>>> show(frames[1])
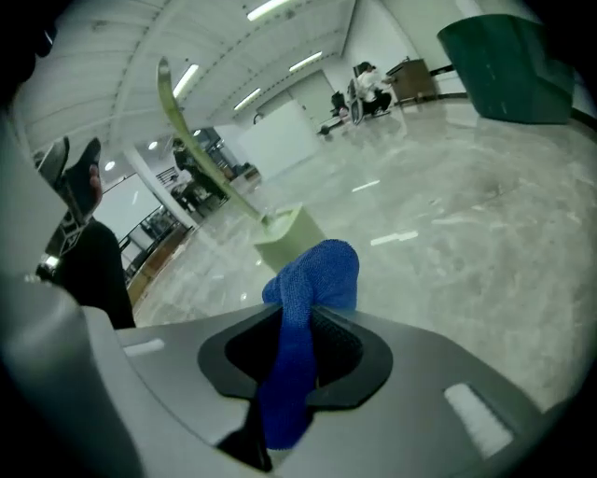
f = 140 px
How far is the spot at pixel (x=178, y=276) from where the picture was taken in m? 0.747 metres.
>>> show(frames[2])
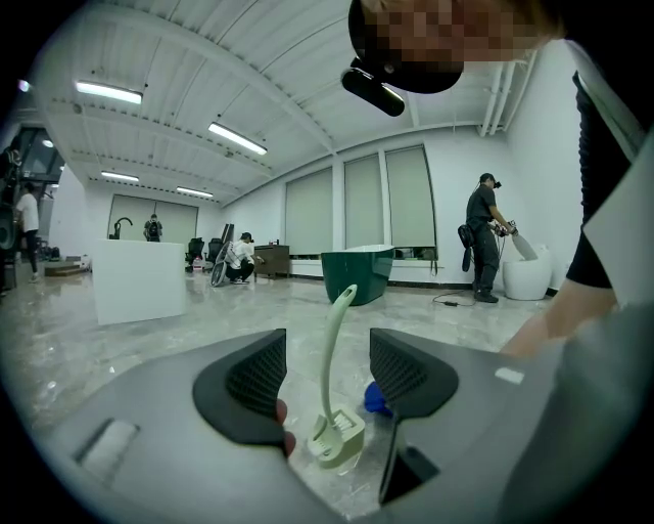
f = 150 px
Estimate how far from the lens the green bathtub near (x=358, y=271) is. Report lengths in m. 1.326 metres.
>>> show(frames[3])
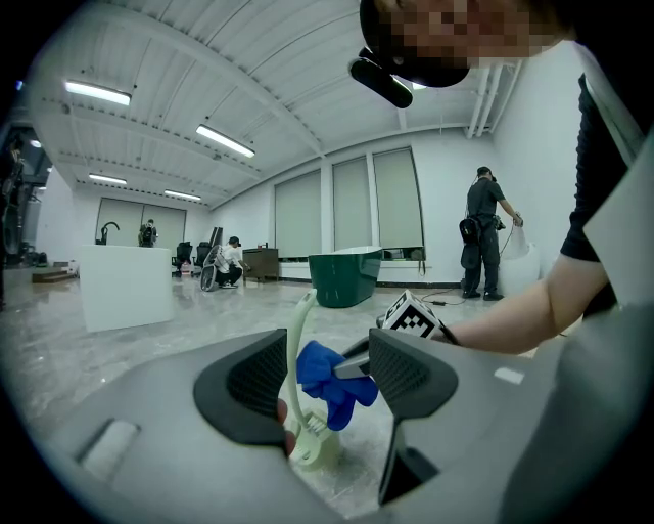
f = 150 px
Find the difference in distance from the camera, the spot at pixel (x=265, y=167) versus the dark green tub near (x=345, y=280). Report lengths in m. 2.033 metres.
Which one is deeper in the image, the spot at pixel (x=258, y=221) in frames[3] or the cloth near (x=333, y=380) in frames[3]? The spot at pixel (x=258, y=221) in frames[3].
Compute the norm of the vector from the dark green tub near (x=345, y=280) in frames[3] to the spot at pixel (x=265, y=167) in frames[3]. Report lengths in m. 3.646 metres.
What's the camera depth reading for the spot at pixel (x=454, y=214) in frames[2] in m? 1.935 metres.
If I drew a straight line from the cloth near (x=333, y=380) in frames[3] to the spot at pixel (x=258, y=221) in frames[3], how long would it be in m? 4.294 metres.
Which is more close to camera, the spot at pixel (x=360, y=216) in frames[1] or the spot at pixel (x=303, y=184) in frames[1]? The spot at pixel (x=360, y=216) in frames[1].
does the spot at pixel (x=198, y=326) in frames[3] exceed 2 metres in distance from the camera No.
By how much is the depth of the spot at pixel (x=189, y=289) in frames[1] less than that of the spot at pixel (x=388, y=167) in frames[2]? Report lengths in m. 2.057 metres.
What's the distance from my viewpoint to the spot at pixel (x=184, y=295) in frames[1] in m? 0.483 metres.
